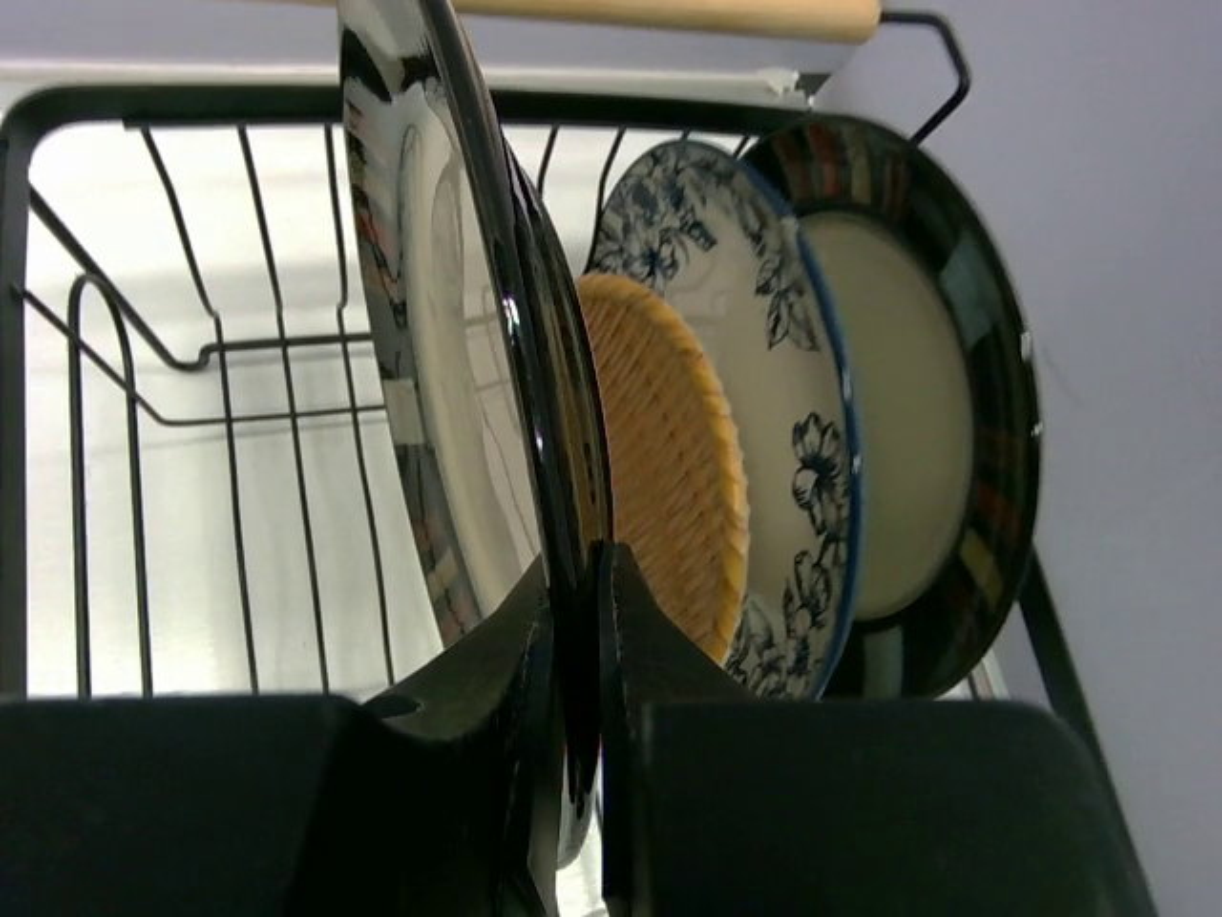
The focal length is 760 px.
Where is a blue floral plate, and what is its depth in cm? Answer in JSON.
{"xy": [694, 224], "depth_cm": 28.5}
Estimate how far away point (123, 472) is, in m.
0.338
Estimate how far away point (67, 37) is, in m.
0.362
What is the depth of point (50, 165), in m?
0.376
